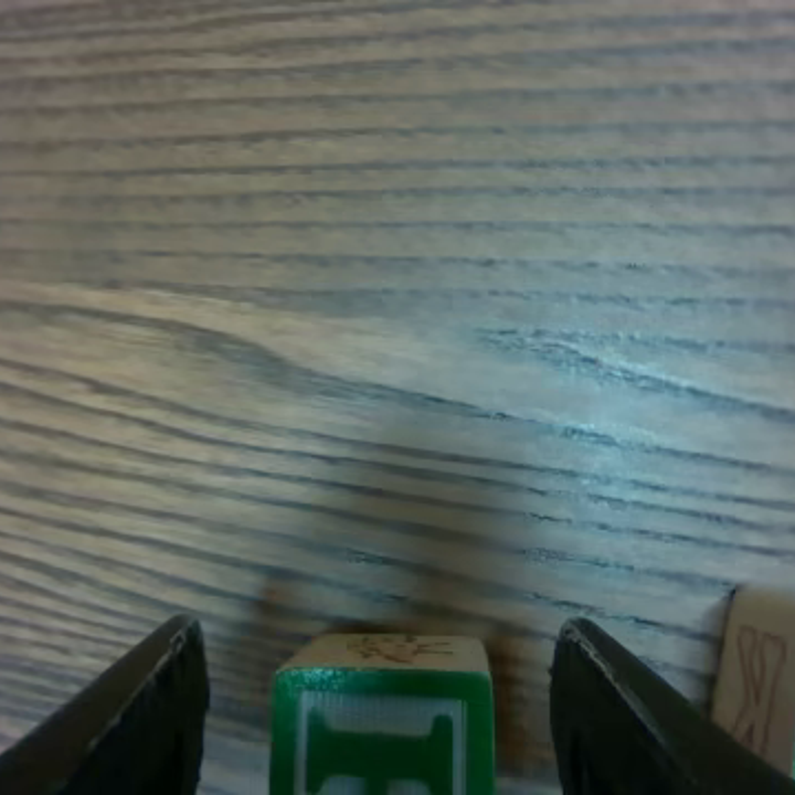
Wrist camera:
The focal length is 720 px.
fingertip distance (the cube at (385,703)): 0.3 inches
